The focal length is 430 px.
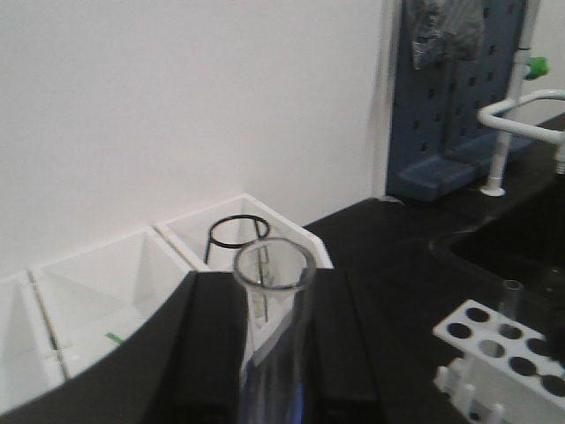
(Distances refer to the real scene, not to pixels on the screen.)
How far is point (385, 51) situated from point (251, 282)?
2.537 ft

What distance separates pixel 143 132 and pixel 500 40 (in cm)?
79.9

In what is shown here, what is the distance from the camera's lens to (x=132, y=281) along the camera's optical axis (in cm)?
61.0

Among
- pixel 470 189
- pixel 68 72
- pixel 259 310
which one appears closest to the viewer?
pixel 259 310

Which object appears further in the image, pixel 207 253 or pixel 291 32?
pixel 291 32

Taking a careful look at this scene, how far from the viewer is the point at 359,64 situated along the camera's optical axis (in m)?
0.767

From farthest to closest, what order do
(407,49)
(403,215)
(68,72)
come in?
(403,215) > (407,49) > (68,72)

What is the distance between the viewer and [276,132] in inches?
27.89

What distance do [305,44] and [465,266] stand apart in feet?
1.429

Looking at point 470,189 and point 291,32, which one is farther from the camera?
point 470,189

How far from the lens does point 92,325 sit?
0.578m

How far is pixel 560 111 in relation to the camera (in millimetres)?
1320

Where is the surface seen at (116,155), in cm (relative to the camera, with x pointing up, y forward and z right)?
(4.6, 56.4, -20.1)

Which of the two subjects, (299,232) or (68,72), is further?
(299,232)

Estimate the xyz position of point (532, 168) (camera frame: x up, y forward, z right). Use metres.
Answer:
(0.055, 1.018, 0.603)

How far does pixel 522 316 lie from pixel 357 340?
0.626 metres

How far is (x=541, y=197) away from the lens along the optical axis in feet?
2.977

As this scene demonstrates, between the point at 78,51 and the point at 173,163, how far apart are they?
18.7 centimetres

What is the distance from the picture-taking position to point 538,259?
99.2 cm

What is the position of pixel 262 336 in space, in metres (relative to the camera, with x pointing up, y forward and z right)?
(-0.032, 0.098, -0.002)

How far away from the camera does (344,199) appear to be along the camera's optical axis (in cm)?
86.9

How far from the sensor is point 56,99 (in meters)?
0.499

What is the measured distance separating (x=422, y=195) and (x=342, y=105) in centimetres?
24.8
